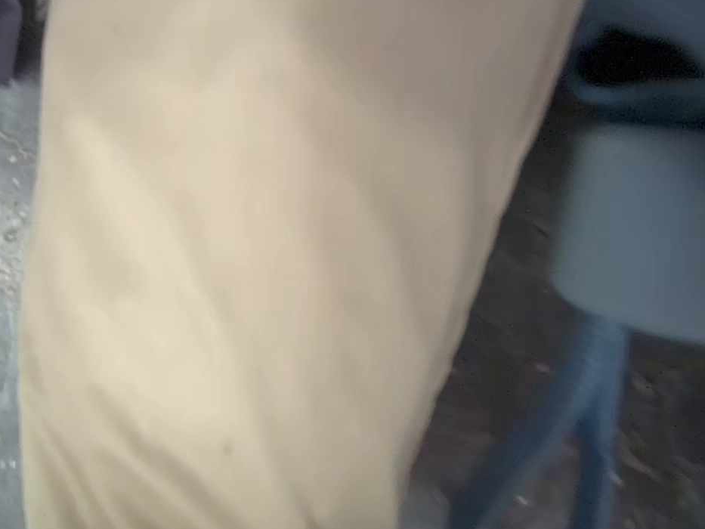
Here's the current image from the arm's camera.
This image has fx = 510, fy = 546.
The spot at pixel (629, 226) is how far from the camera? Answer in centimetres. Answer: 7.7
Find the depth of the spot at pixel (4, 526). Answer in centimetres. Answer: 11.7
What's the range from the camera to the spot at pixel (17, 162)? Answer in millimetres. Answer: 99
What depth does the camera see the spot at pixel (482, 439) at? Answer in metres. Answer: 0.125
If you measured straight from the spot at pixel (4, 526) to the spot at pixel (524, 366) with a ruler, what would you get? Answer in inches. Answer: 5.3
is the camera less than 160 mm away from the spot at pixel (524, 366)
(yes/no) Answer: yes
